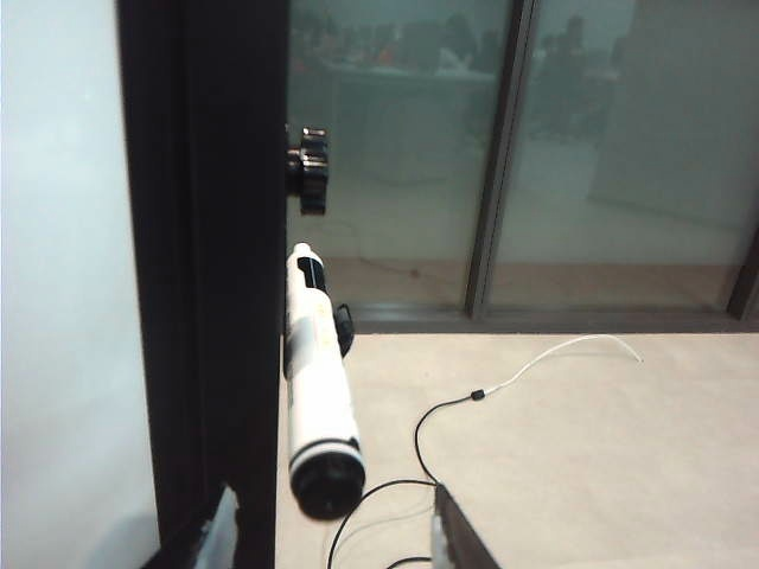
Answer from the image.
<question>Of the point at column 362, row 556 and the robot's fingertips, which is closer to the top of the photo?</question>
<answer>the robot's fingertips</answer>
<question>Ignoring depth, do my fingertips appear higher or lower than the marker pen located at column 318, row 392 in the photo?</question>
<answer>lower</answer>
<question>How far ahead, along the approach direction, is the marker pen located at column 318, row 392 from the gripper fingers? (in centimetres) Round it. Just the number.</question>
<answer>3</answer>
